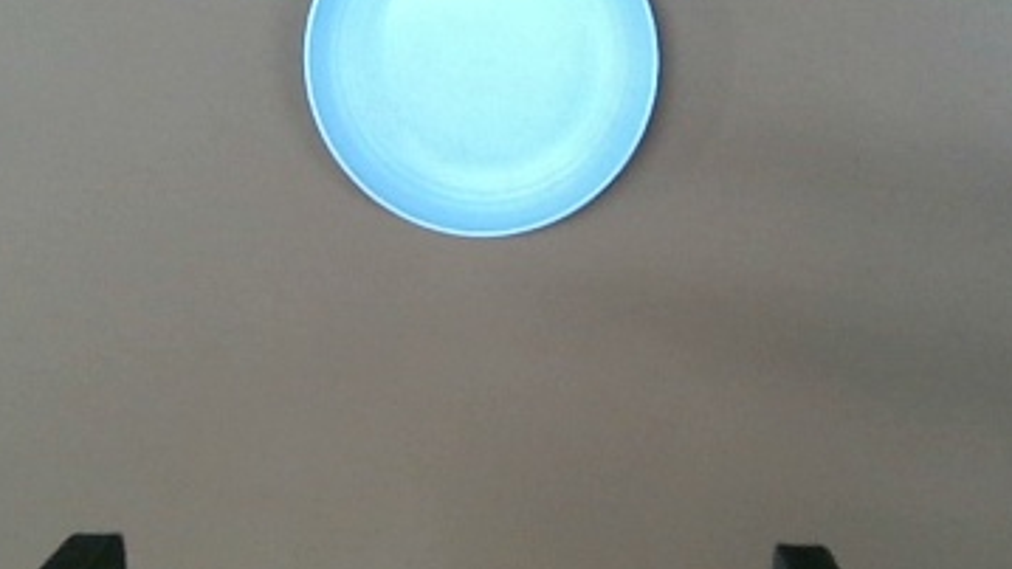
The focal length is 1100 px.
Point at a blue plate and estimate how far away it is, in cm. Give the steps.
Location: (480, 57)
Edges: (303, 60), (661, 60)
Apparent size = 661 − 303 = 358 px
Physical size ≈ 20.5 cm
Distance from the camera = focal length × physical size ÷ apparent size = 1100 × 20.5 ÷ 358 = 63.0 cm
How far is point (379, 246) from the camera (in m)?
0.669
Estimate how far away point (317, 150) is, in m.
0.659
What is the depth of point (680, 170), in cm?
64.9
